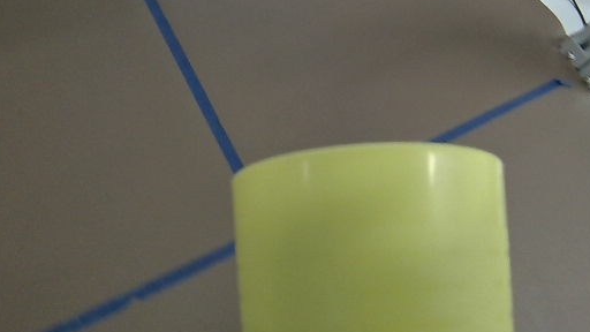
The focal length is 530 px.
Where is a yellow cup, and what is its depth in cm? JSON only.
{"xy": [372, 259], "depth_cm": 11.2}
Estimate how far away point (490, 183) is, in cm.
13.1
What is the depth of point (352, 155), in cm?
11.7
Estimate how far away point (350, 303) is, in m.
0.112
